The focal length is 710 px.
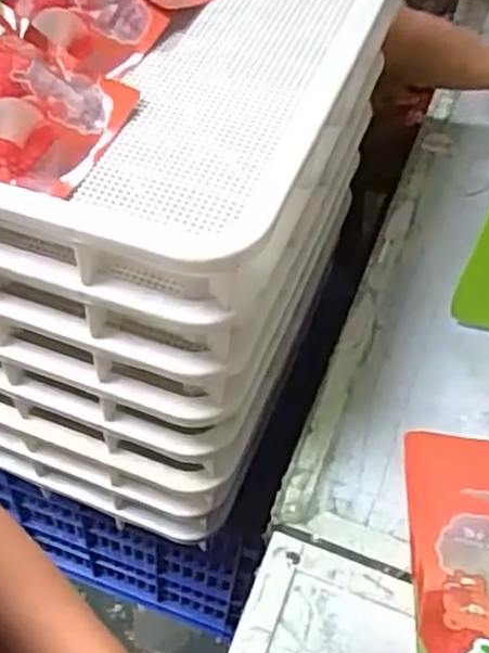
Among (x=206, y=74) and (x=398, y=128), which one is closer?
(x=206, y=74)

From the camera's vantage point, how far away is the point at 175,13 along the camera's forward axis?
0.661m

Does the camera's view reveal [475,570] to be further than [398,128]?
No

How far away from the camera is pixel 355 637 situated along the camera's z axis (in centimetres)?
54.7

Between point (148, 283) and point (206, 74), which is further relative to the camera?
point (206, 74)

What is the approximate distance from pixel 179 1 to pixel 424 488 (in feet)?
1.573

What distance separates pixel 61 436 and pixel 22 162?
0.956 feet

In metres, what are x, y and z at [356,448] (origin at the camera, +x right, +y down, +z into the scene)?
(0.093, 0.108, 0.645)

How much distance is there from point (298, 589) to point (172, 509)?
0.194 metres

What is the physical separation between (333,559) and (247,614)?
84 millimetres

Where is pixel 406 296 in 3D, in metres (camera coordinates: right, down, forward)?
(0.157, -0.028, 0.771)

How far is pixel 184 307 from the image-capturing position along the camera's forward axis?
49.0cm

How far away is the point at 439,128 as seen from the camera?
95.0cm

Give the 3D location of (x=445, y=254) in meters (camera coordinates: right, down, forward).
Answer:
(0.206, -0.074, 0.819)

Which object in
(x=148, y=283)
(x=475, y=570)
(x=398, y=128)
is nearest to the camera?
(x=148, y=283)

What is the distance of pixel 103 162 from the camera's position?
55.0cm

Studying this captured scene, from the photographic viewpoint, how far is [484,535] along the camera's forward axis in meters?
0.592

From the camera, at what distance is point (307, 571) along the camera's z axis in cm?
57.4

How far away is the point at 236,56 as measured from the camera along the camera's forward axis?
0.638 meters

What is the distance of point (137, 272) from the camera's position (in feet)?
1.621

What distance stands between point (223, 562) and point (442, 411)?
1.371 feet

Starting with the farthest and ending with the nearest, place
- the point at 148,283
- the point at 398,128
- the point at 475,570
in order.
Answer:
the point at 398,128
the point at 475,570
the point at 148,283

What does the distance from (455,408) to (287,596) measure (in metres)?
0.240
